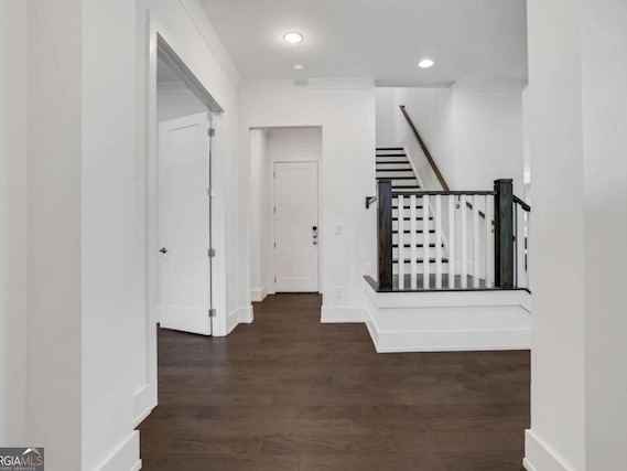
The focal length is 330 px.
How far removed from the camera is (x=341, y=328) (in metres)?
3.79

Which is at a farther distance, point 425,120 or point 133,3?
point 425,120

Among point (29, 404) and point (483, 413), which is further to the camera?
point (483, 413)

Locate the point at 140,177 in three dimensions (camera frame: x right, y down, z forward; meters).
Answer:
(-1.05, -0.35, 2.08)

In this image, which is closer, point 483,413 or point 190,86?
point 483,413

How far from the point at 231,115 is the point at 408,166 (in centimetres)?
347

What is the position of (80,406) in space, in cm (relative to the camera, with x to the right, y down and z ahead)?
(-82, 60, 121)

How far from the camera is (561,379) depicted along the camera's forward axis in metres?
1.25

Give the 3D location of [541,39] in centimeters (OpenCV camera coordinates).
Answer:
(94, -81, 134)

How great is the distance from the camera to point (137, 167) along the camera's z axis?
2.04 m

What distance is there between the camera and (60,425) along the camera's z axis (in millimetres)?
1212

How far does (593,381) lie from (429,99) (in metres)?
5.12

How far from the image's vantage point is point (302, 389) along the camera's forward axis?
7.47 feet

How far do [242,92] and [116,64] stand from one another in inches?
115

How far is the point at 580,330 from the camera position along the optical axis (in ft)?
3.77

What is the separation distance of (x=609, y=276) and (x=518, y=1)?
2.94 meters

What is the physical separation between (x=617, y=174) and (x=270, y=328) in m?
3.48

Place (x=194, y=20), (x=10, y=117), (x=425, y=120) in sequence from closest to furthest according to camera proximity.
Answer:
(x=10, y=117) → (x=194, y=20) → (x=425, y=120)

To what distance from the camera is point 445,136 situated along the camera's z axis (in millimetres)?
4483

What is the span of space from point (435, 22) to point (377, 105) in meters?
4.78

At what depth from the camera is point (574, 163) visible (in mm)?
1159

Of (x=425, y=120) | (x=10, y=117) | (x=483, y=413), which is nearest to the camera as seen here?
(x=10, y=117)

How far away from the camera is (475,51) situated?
3.51 m
